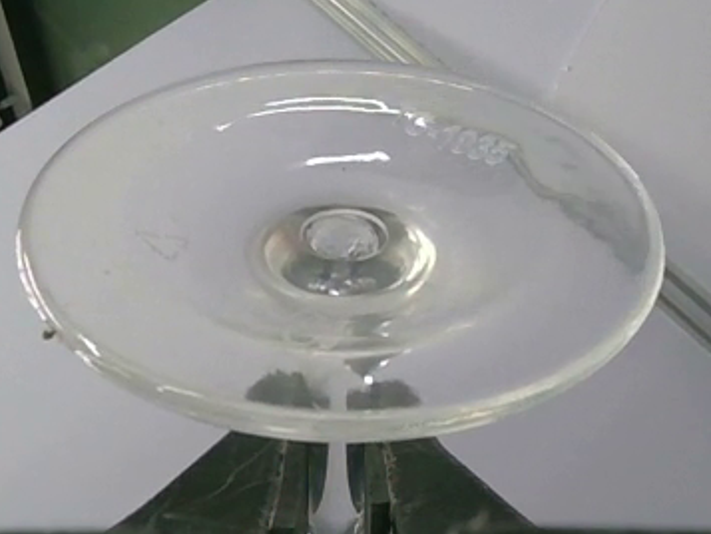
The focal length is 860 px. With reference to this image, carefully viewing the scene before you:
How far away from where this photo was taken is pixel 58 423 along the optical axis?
2.239ft

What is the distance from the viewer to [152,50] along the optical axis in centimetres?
84.6

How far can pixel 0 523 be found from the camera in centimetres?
64.4

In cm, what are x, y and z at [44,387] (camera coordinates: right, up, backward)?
(-25.1, -9.8, -69.2)

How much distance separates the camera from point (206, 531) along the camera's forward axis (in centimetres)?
8.1

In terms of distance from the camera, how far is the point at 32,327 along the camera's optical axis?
2.332 ft

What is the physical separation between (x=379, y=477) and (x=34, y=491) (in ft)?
2.070

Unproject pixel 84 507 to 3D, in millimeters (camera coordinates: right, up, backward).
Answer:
(-210, -186, -660)

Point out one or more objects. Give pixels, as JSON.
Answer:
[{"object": "stem", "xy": [341, 515]}]

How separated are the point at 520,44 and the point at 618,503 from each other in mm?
409

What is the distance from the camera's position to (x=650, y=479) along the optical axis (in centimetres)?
74.3

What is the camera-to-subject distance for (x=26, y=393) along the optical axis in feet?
2.257

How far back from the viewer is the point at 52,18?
6.985 ft
